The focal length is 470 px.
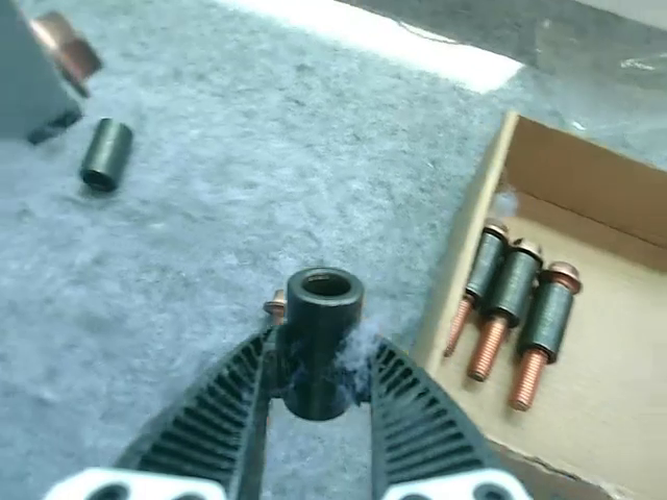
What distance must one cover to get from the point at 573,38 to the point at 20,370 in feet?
1.325

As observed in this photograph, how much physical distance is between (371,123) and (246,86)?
0.261ft

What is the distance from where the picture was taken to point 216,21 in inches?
12.33

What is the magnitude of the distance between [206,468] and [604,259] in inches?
9.51

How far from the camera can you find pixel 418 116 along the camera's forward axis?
0.965ft

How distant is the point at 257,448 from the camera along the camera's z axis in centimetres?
9.3

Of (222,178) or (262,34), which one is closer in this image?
(222,178)

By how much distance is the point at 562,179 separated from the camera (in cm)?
25.4

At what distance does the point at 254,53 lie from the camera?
302 millimetres

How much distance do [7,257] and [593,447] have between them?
0.276 meters

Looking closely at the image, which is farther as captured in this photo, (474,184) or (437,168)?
(437,168)

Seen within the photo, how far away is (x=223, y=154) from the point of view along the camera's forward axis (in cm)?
25.9

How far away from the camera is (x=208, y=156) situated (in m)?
0.257

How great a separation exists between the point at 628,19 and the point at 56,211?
1.420 ft

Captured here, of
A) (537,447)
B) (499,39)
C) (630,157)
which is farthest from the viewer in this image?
(499,39)

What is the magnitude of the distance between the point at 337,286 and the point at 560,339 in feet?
0.475

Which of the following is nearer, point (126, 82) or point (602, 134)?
point (126, 82)

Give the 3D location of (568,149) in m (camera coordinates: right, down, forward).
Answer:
(0.112, -0.051, 0.237)

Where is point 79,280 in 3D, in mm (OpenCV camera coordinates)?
(-121, 14, 215)

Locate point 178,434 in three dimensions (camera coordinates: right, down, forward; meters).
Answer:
(-0.030, 0.033, 0.084)

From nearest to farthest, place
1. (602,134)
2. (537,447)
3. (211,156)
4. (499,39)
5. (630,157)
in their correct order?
(537,447) < (630,157) < (211,156) < (602,134) < (499,39)

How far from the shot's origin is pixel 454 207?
10.33 inches

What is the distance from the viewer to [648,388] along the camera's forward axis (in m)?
0.223
